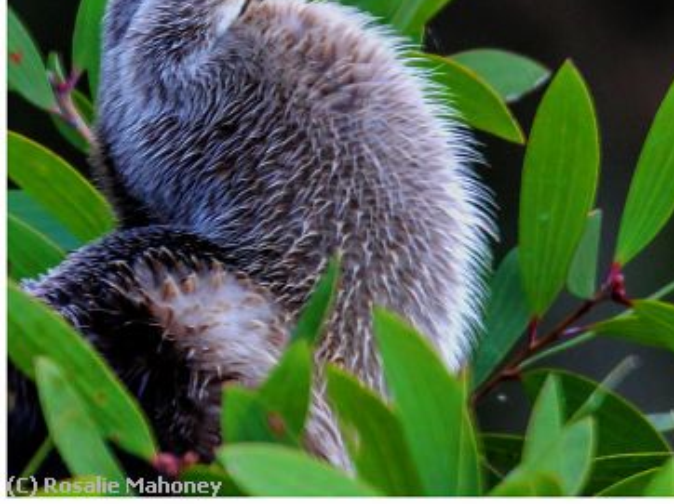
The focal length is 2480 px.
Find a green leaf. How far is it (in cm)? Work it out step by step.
Pixel: (557, 186)
Edge pixels: (539, 317), (572, 66)
Size in the image = sqrt((572 - 539)^2 + (317 - 66)^2) = 253 px
Physical size ≈ 7.0 cm
Depth = focal length * physical size / size in the image = 2480 * 7.0 / 253 = 68.6 cm
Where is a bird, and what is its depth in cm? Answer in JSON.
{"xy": [274, 118], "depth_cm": 71.4}
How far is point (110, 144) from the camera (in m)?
0.737
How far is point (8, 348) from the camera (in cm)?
59.5
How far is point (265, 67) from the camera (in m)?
0.722
